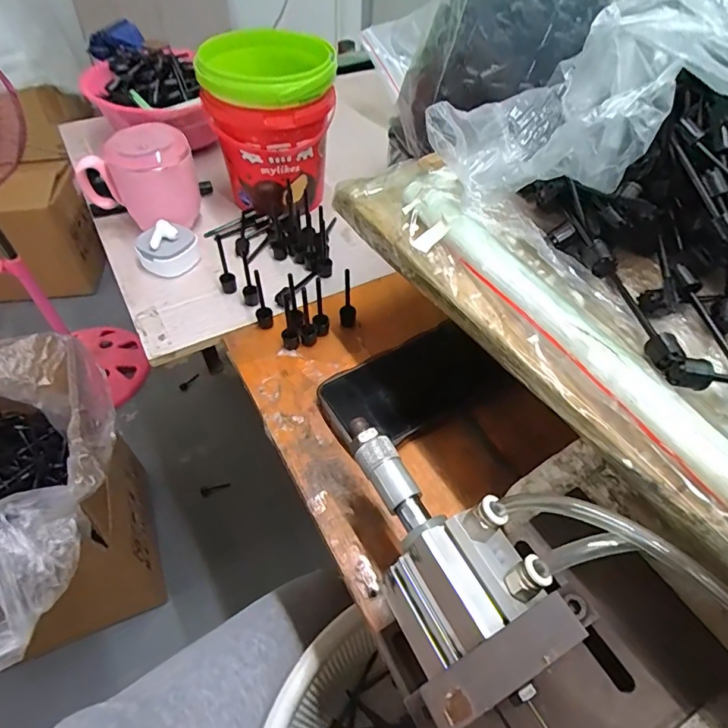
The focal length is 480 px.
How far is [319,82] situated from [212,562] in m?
0.972

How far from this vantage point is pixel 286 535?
1.081 metres

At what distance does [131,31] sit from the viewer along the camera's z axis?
27.93 inches

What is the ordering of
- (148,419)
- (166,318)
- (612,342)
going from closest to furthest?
(612,342) < (166,318) < (148,419)

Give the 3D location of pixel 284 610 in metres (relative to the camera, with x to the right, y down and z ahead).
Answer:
(-0.082, 0.253, 0.499)

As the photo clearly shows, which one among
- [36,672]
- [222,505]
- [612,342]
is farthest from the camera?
[222,505]

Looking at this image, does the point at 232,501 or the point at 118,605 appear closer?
the point at 118,605

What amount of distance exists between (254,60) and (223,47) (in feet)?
0.153

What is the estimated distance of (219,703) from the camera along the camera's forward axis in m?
0.399

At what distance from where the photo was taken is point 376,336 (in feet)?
1.419

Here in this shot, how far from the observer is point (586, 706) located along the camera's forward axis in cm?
23.7

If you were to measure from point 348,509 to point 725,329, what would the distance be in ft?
0.831

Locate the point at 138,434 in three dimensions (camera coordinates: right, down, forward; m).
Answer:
(-0.547, 0.171, 1.177)

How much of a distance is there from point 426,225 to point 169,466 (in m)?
0.952

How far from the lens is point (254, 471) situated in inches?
43.09

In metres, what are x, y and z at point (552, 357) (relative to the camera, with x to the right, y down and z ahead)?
(0.097, -0.003, 0.244)

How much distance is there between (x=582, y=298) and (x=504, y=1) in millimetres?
303

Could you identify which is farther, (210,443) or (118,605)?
(210,443)

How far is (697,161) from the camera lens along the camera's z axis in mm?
274

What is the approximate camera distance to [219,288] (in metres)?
0.469

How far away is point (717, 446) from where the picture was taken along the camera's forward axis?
197mm

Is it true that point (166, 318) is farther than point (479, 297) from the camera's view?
Yes

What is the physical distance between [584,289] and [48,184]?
1.450 m
